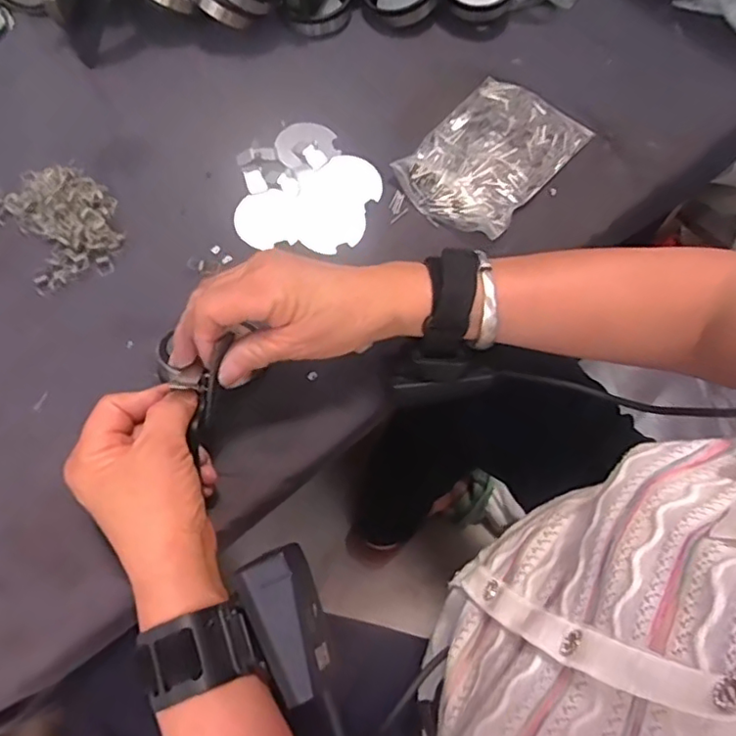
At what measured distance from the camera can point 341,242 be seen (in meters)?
0.474

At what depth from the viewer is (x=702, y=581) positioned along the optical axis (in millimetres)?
231

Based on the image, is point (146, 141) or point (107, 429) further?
point (146, 141)

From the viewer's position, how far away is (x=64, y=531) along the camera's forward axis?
0.372 m

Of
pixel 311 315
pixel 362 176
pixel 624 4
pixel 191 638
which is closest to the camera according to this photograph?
pixel 191 638

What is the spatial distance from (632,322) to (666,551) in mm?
153

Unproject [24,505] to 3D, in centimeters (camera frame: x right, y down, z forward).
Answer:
(-21.6, 8.6, 37.8)

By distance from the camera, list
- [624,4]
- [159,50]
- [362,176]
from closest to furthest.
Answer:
[362,176]
[159,50]
[624,4]

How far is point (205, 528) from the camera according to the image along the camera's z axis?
328 millimetres

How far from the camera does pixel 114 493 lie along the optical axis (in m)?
0.308

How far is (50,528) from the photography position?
0.373m

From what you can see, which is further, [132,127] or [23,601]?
[132,127]

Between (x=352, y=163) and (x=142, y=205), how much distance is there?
17.3cm

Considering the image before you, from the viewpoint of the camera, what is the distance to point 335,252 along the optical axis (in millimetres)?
469

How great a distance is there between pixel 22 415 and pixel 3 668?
15.4cm

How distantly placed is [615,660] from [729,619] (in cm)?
5.1

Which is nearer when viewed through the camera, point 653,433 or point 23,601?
point 23,601

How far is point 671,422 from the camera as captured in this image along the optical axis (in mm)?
650

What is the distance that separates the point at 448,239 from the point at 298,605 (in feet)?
0.986

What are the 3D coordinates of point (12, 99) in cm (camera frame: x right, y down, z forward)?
(-29.7, -22.4, 50.3)

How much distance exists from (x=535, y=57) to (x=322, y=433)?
417 mm

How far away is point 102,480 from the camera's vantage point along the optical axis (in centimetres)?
31.3

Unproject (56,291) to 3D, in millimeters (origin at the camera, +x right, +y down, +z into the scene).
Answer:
(-230, -57, 444)
